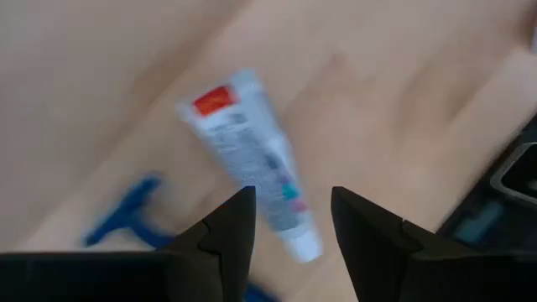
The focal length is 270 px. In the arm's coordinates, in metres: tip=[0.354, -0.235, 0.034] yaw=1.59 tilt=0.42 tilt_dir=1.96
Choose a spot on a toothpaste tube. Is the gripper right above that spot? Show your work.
Toothpaste tube: at (258, 135)
Going straight down, the gripper lands at: (272, 184)
Gap right in the picture ≈ -0.007 m
Gap up in the picture ≈ 0.024 m
Picture right, in the arm's axes = (cos(yaw), sin(yaw)) = (cos(1.59), sin(1.59)) = (-0.019, 1.000)
Picture up, in the arm's axes = (-sin(yaw), cos(yaw)) = (-1.000, -0.019)
Move = gap right · picture right + gap up · picture up = -0.007 · (-0.019, 1.000) + 0.024 · (-1.000, -0.019) = (-0.024, -0.007) m
Target = tip + move = (0.354, -0.235) + (-0.024, -0.007) = (0.330, -0.242) m
Length of the move = √((-0.024)² + (-0.007)²) = 0.025 m
Lined up (within 0.02 m)? 0.025 ≥ 0.02, so no
